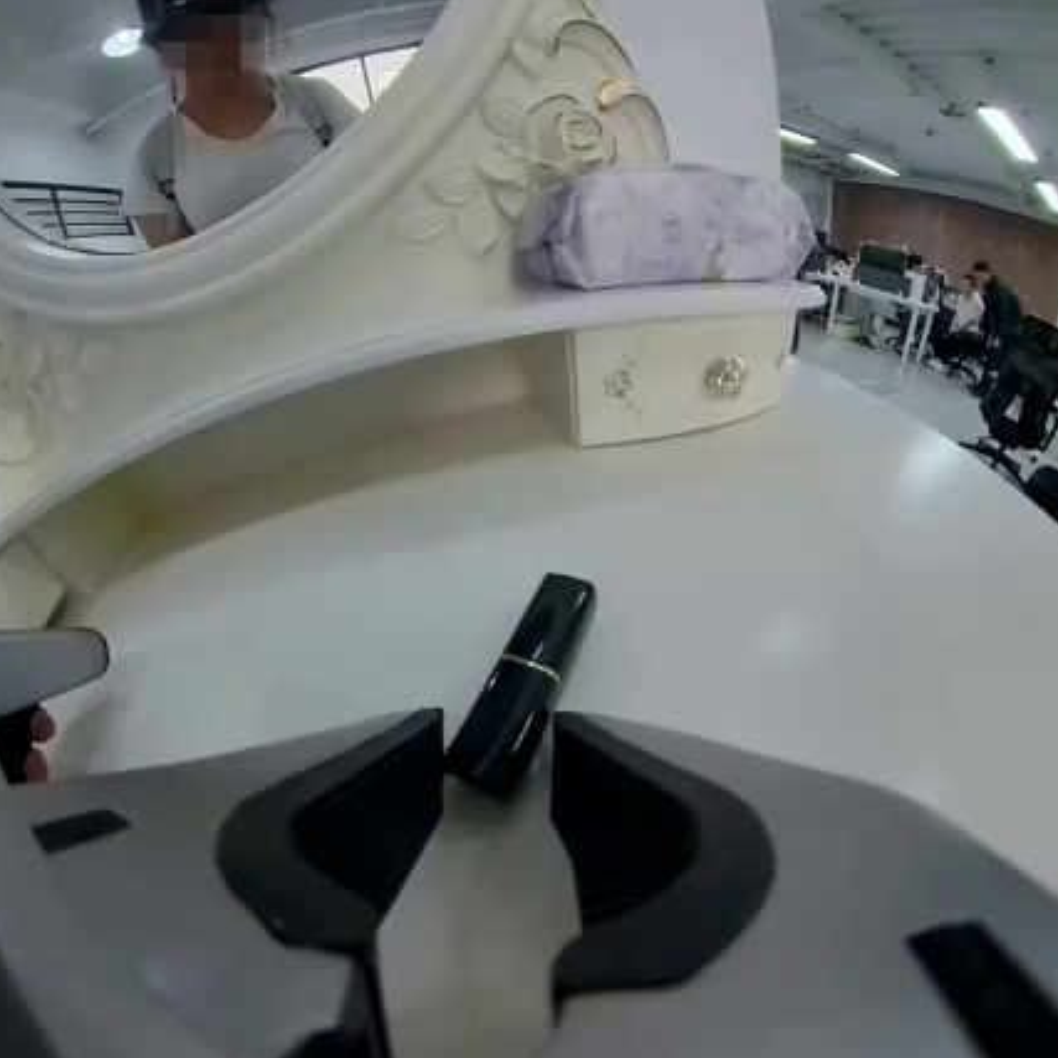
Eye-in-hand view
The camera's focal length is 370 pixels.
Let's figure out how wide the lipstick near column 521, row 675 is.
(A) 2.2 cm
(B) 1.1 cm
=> (A)
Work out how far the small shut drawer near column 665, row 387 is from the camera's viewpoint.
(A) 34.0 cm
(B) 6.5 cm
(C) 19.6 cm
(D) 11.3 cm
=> (C)
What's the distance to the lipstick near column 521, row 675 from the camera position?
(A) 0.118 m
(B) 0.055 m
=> (A)
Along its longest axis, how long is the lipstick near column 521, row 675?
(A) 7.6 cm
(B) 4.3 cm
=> (A)
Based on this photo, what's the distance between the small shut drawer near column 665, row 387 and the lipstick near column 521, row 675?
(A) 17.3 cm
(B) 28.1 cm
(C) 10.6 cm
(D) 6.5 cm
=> (A)
